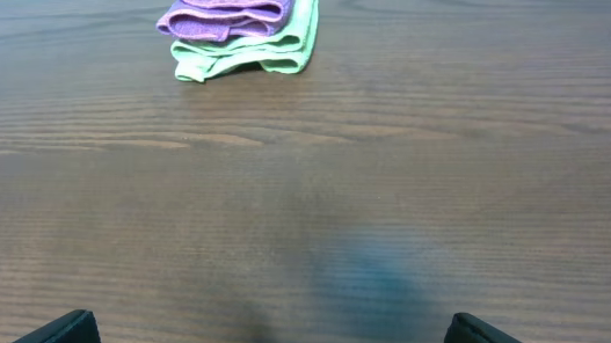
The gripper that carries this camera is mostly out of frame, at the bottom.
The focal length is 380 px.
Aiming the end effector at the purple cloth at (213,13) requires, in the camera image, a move up.
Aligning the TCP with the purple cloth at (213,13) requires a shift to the left.
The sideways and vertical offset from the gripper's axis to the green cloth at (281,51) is 0.014 meters to the right and 0.039 meters up.
